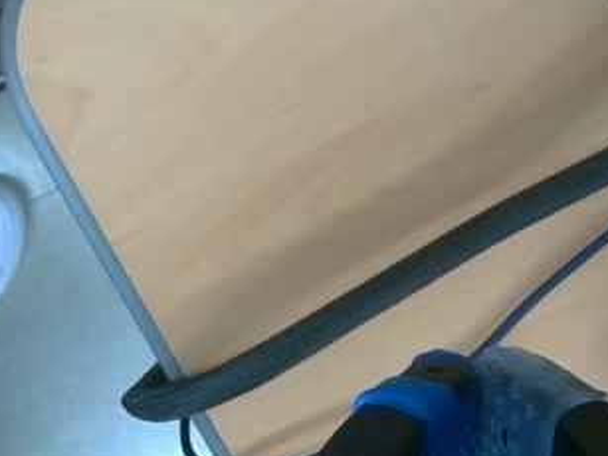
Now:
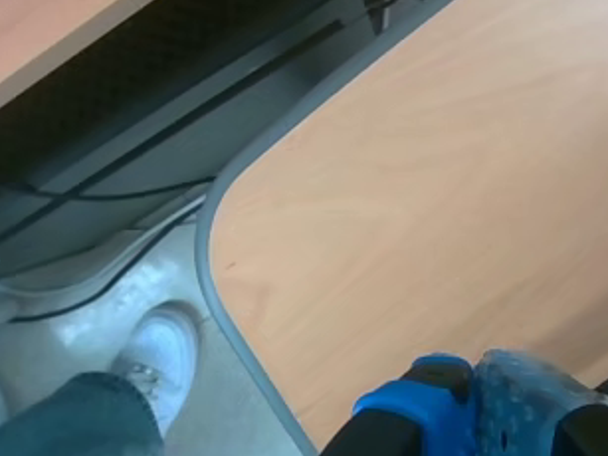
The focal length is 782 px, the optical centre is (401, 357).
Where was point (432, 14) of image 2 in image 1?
out of view
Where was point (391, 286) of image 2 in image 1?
[230, 107]
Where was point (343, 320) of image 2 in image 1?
[174, 140]
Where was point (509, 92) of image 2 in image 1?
out of view
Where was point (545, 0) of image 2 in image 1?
out of view
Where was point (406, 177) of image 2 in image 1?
out of view
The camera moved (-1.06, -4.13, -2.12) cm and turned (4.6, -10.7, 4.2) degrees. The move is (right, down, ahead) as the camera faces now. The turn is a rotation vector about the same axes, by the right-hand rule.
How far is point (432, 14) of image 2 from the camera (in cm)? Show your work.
Match in image 1: out of view, so can't triangulate
Estimated depth ≈ 32.7 cm
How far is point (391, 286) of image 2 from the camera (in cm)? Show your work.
Match in image 1: (230, 107)
Lens distortion: small
Without the rotation = (230, 107) rotated by (-4.6, 10.7, -4.2) degrees = (366, 187)
Shift in y = 187 - 286 = -99 px
Pixels from centre = 187 - 357 = -170 px
Depth = (focal length * move down - pixels from centre * move ahead) / shift = (782 * (-4.13) - (-170) * (-2.12)) / (-99) = (-3229.66 - 360.4) / (-99) = -3590.06 / (-99) = 36.3 cm
